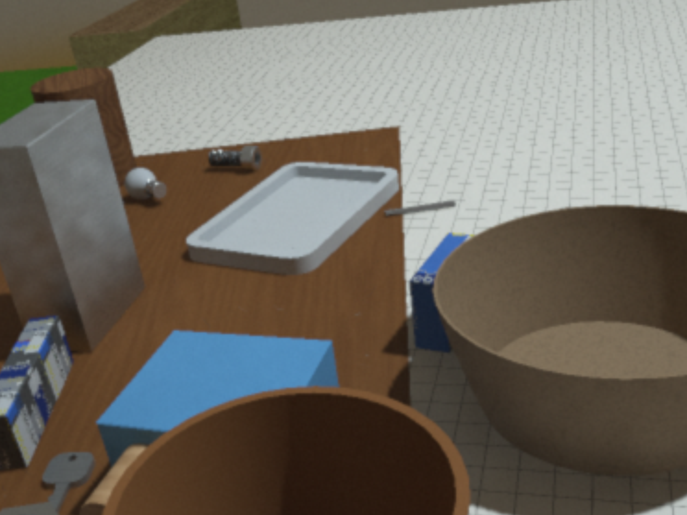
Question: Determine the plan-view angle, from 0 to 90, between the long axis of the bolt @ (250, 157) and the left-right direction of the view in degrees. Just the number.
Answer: 19

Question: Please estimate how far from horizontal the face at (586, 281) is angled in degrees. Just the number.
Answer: 72

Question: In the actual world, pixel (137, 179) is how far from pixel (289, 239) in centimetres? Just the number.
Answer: 15.0

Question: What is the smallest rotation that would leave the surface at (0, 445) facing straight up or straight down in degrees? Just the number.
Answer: 90

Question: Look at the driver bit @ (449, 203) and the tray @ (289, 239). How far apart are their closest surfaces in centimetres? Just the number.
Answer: 0.8

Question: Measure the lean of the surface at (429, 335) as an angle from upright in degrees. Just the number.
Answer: 0

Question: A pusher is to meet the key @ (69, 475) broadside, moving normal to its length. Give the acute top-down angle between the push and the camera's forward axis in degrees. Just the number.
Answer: 87

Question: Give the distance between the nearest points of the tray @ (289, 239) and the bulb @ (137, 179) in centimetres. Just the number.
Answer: 6.7

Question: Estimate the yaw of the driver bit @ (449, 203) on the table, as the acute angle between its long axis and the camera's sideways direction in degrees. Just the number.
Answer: 5

